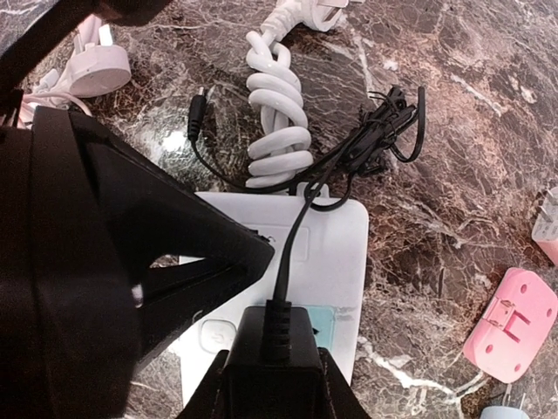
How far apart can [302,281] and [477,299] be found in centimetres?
11.5

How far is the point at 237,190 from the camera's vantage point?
149 millimetres

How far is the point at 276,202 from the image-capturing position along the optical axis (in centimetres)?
11.8

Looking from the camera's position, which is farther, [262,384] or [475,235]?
[475,235]

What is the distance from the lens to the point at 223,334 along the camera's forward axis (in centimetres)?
11.7

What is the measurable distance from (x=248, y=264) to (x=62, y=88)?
13.8 cm

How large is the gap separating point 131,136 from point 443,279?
0.628 feet

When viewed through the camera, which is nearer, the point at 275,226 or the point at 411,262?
the point at 275,226

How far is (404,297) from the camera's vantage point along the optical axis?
0.474 feet

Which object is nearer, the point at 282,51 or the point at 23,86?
the point at 282,51

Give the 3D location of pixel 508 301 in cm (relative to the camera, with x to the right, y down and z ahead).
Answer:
(13.3, 5.1, 12.5)

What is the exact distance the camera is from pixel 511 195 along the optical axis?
14.2 centimetres

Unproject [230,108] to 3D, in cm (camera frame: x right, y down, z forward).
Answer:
(-2.1, -5.3, 15.0)

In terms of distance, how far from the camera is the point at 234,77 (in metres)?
0.15

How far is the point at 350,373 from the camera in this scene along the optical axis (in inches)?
4.58

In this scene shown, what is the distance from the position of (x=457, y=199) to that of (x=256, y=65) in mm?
126

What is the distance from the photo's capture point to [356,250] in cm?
11.6
